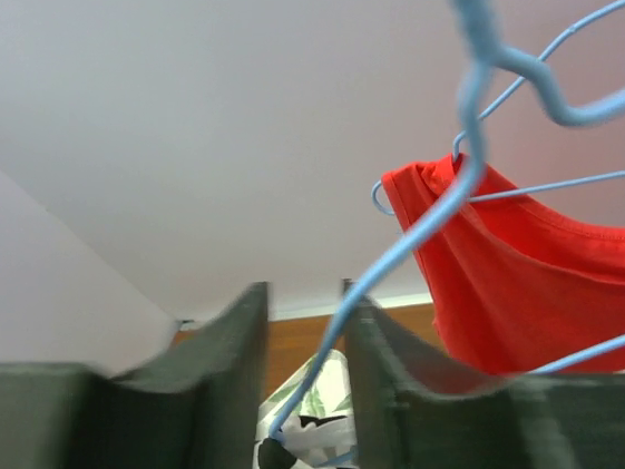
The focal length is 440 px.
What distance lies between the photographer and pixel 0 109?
689 millimetres

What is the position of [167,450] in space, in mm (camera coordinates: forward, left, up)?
(50, 17, -25)

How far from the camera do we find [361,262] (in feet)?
2.52

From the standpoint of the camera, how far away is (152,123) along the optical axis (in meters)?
0.64

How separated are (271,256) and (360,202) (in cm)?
22.5

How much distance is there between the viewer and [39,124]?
0.69 metres

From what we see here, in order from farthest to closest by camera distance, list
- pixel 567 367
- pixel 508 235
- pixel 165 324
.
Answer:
pixel 165 324 > pixel 567 367 > pixel 508 235

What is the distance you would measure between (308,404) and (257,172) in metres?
0.38

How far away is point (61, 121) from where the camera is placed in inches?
26.77

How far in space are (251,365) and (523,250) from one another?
0.29 metres

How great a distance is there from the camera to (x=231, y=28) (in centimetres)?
51.4

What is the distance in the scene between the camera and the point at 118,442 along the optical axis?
0.123 feet

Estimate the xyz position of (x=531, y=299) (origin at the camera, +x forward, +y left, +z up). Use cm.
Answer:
(36.7, -18.5, -5.5)

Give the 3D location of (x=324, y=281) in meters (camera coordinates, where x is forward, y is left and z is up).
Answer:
(0.829, -0.023, -0.089)

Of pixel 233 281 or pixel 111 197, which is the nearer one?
pixel 111 197

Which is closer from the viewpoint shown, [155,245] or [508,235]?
[508,235]

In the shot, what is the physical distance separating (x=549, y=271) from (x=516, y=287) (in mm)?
35

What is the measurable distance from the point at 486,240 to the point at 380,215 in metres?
0.36

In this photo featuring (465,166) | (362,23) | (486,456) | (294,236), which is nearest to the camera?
(486,456)

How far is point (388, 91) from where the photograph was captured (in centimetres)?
53.0

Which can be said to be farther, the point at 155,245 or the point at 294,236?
the point at 155,245

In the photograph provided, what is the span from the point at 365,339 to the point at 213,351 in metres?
0.03

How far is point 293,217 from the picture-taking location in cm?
72.3
